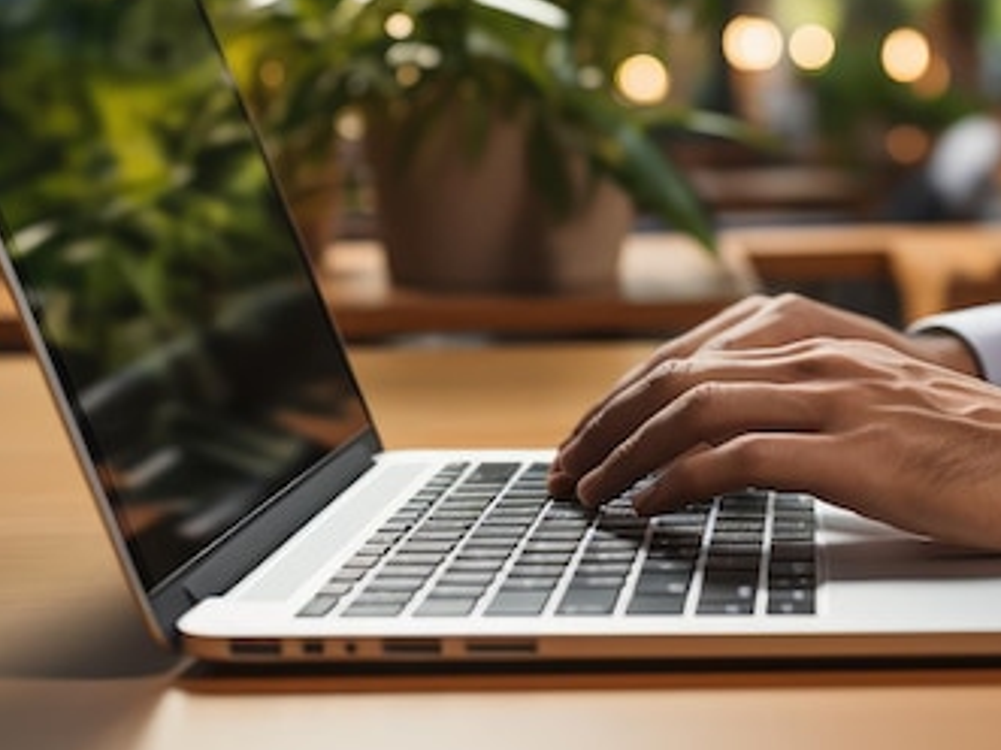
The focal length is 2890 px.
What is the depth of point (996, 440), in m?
0.687
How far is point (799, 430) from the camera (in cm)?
69.5
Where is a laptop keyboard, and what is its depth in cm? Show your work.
Position in the image: (573, 554)
Endpoints: (306, 603), (815, 554)
Apparent span = sqrt((815 - 306)**2 + (603 - 554)**2) = 511 px
Physical span ~ 12.0 cm
Distance = focal length * physical span / apparent span = 2890 * 12.0 / 511 = 67.9 cm
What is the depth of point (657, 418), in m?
0.700
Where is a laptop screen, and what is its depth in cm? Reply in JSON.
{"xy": [122, 201], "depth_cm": 79.8}
